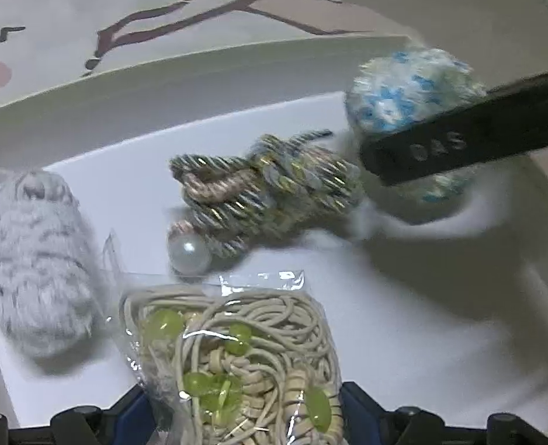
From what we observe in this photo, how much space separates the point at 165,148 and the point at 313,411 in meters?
0.166

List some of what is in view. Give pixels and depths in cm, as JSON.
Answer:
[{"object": "pearl", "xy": [187, 251], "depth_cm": 18.4}, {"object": "pouch", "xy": [413, 95], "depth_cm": 20.5}]

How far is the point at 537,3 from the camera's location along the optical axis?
738 mm

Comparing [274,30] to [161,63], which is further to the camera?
[274,30]

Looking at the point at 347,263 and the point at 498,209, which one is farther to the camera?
the point at 498,209

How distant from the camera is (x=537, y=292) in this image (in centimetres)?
24.8

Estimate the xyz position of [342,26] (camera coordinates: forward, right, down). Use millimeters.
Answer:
(356, 61, -175)

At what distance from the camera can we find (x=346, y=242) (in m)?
0.227

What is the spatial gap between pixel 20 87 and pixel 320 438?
0.900 feet

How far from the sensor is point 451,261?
0.241 m

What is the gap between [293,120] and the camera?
0.894 feet

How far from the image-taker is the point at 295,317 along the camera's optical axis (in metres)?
0.137

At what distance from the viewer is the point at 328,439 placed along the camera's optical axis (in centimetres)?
11.6

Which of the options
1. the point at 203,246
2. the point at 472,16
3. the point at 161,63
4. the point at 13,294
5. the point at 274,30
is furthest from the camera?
the point at 472,16

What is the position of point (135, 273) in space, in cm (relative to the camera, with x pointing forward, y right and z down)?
(18.6, -6.1, 2.2)

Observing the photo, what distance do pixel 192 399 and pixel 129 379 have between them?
2.31 inches

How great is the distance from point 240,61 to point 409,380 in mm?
194

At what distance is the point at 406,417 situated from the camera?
96mm
